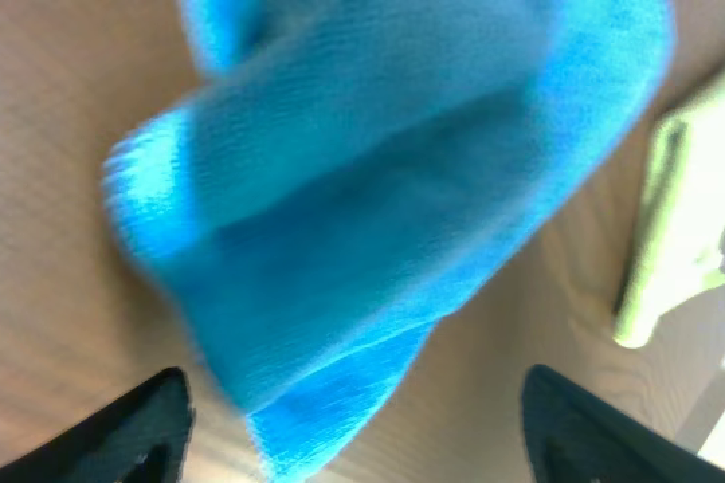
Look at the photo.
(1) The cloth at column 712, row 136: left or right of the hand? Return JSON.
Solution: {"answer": "right"}
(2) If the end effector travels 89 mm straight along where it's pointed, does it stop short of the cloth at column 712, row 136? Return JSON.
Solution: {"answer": true}
